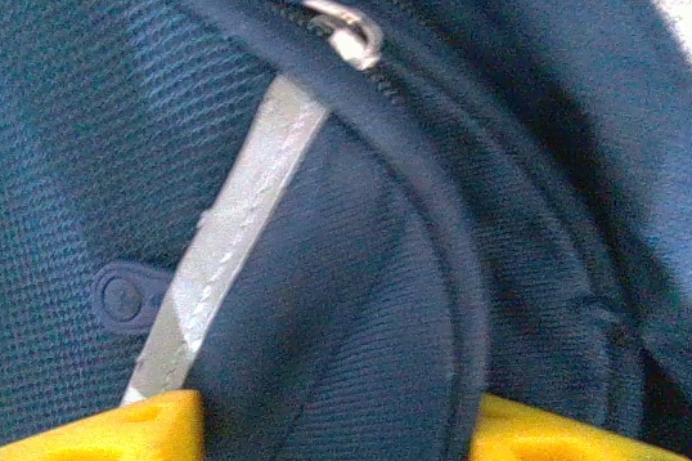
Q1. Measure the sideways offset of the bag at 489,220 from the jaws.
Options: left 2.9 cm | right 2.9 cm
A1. right 2.9 cm

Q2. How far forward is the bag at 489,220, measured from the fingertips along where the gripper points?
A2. 0.8 cm

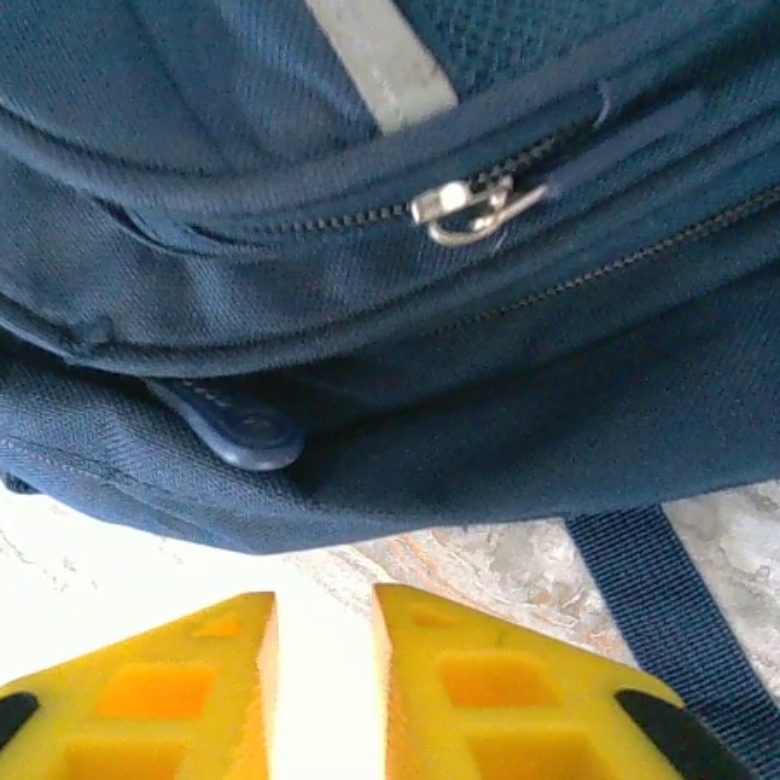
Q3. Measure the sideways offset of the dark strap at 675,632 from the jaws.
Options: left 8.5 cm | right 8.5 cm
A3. right 8.5 cm

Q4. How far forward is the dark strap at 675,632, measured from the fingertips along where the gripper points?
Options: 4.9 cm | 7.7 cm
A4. 4.9 cm

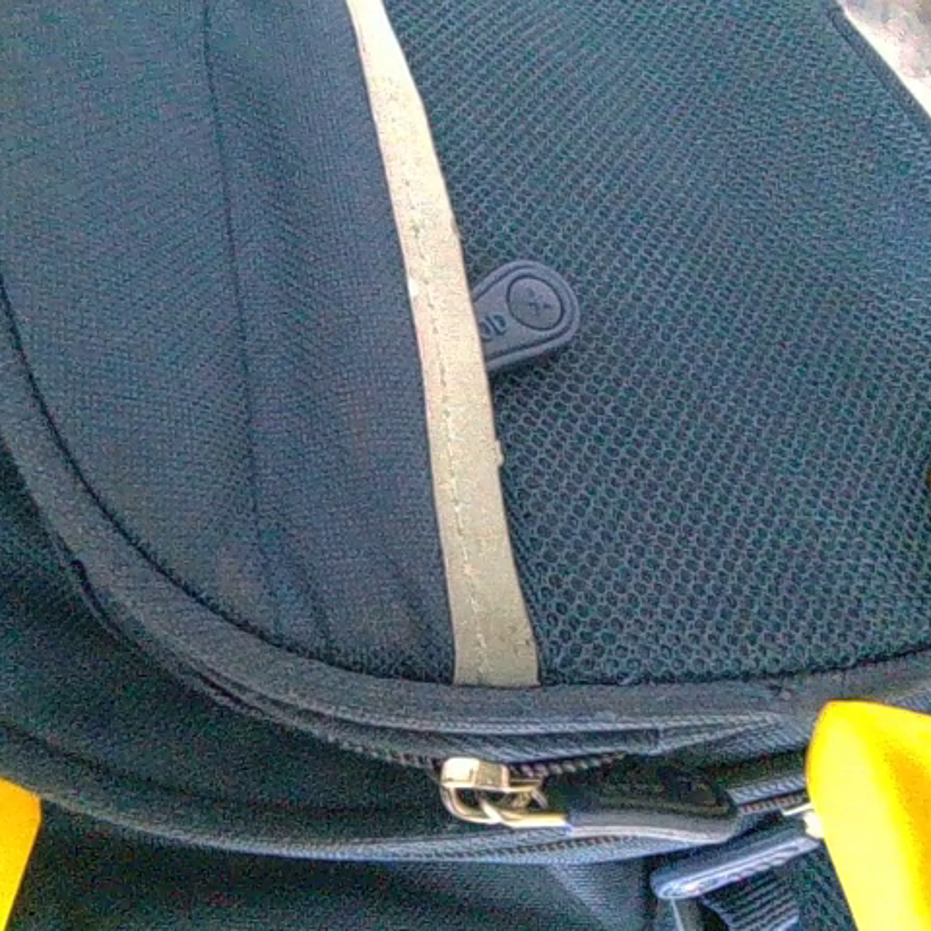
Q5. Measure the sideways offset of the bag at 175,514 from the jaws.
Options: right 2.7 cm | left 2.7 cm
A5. left 2.7 cm

